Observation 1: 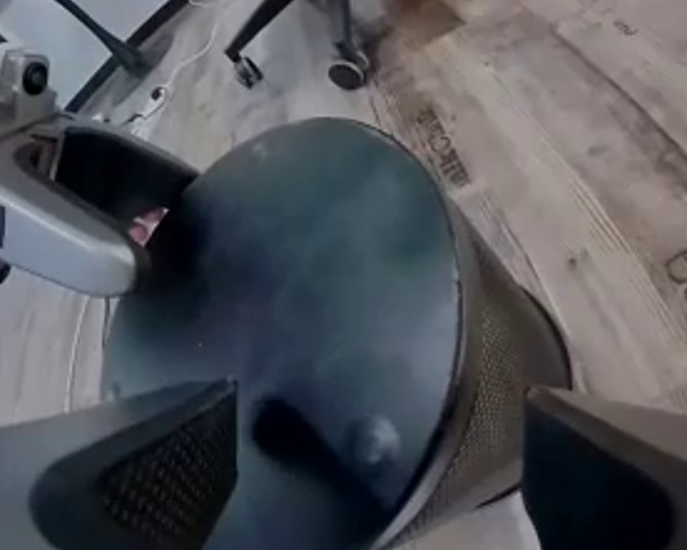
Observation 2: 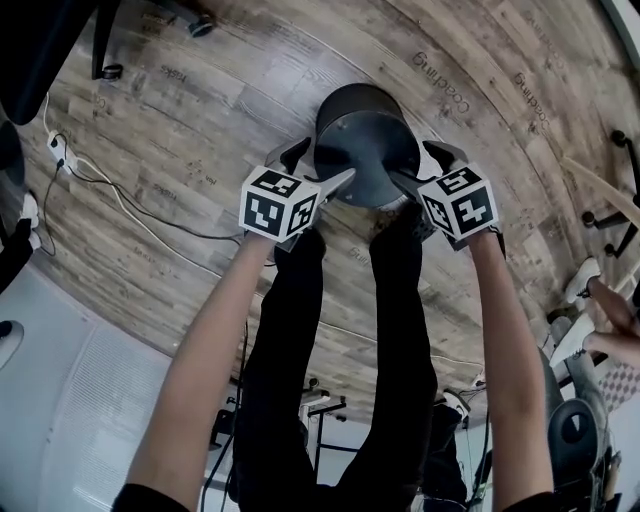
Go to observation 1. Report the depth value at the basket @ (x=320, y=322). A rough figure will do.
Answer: around 11cm
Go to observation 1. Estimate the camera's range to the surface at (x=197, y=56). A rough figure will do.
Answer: around 117cm
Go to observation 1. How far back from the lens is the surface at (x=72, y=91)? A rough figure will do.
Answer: around 200cm
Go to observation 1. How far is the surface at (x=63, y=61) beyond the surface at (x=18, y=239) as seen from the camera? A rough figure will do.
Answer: around 169cm
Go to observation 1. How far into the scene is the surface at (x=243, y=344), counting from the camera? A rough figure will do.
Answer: around 11cm
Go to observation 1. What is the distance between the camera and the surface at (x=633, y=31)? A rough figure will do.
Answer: around 35cm
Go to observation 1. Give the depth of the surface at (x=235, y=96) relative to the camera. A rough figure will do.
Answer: around 85cm
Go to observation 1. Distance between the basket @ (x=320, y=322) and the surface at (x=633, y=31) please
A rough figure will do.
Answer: around 56cm
